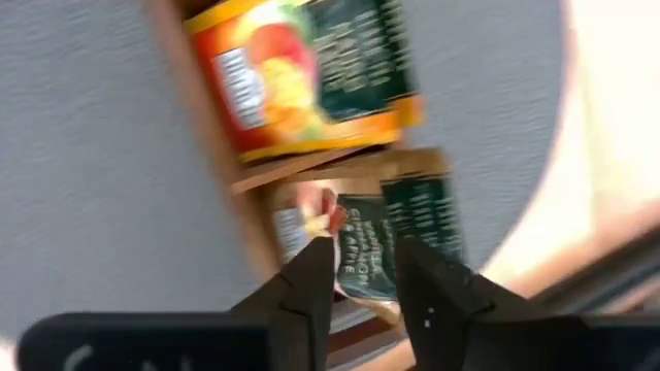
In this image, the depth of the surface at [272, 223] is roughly 0.145 metres.
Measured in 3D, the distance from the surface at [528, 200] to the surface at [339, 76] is 0.163 metres.
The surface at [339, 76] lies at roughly 0.116 metres from the camera.
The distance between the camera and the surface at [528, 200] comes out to 0.211 metres.
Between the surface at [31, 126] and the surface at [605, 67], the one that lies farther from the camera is the surface at [605, 67].
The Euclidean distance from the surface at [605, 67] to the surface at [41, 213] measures 0.326 metres.
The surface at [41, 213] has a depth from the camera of 0.166 metres.
